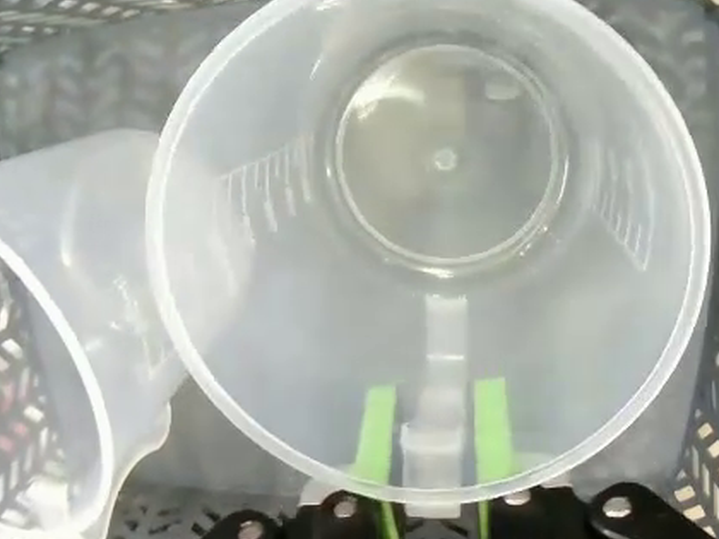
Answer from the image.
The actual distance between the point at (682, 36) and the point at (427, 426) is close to 15.3 centimetres.
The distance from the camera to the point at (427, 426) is 12.6 centimetres.
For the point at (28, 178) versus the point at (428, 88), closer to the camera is the point at (28, 178).
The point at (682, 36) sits 17.8 centimetres from the camera.
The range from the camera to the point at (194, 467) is 26.3 centimetres.
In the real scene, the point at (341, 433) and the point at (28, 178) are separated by 9.5 centimetres, point to point.
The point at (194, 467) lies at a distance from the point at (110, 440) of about 15.4 centimetres.
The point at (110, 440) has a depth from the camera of 12.0 centimetres.
